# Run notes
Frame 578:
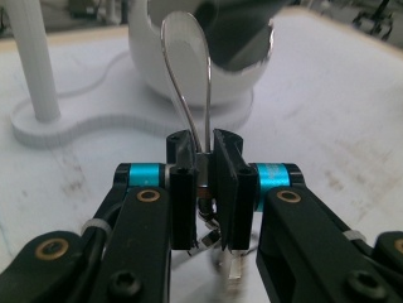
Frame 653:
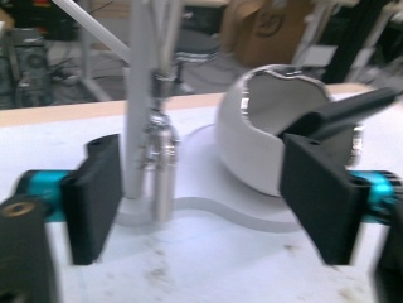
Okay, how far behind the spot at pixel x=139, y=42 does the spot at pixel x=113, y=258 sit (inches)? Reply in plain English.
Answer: The depth gap between the spot at pixel x=139, y=42 and the farther spot at pixel x=113, y=258 is 1.5 inches.
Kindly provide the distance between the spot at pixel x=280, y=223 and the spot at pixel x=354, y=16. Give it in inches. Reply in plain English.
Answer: A string stretched from the spot at pixel x=280, y=223 to the spot at pixel x=354, y=16 would measure 53.8 inches.
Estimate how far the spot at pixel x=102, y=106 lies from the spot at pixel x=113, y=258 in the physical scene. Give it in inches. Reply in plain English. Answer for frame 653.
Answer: The distance from the spot at pixel x=113, y=258 to the spot at pixel x=102, y=106 is 10.2 inches.
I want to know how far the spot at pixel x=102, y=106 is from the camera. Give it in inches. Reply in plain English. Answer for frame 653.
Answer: The spot at pixel x=102, y=106 appears at a camera distance of 15.6 inches.
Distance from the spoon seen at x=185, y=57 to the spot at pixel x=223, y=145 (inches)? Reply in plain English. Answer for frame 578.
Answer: In the real scene, the spot at pixel x=223, y=145 and the spoon seen at x=185, y=57 are separated by 5.2 inches, point to point.
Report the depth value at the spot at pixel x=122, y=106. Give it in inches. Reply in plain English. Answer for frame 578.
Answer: The spot at pixel x=122, y=106 has a depth from the camera of 10.0 inches.
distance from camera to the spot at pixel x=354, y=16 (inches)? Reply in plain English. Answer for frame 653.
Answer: In camera coordinates, the spot at pixel x=354, y=16 has a depth of 50.3 inches.
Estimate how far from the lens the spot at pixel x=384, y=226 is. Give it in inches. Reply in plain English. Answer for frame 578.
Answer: The estimated depth of the spot at pixel x=384, y=226 from the camera is 9.3 inches.
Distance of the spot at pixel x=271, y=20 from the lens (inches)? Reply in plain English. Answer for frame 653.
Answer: Along the camera's viewing axis, the spot at pixel x=271, y=20 is 98.0 inches out.
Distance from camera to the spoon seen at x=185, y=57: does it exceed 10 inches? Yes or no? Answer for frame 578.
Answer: no
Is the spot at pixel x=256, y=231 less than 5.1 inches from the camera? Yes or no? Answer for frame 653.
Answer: no
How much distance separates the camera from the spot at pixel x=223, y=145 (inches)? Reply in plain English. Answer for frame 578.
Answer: Looking through the camera, the spot at pixel x=223, y=145 is about 3.9 inches away.
